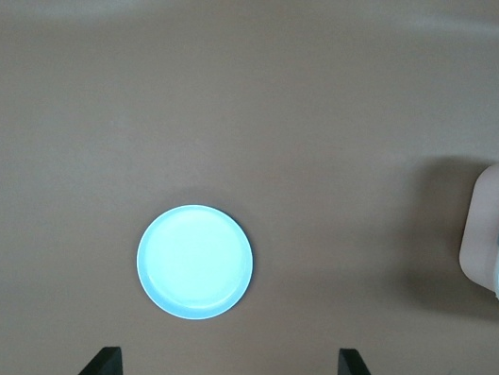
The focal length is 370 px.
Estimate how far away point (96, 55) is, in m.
0.574
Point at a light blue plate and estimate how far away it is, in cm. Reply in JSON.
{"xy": [194, 255], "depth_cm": 60.3}
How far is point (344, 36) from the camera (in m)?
0.568
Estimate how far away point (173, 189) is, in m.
0.594
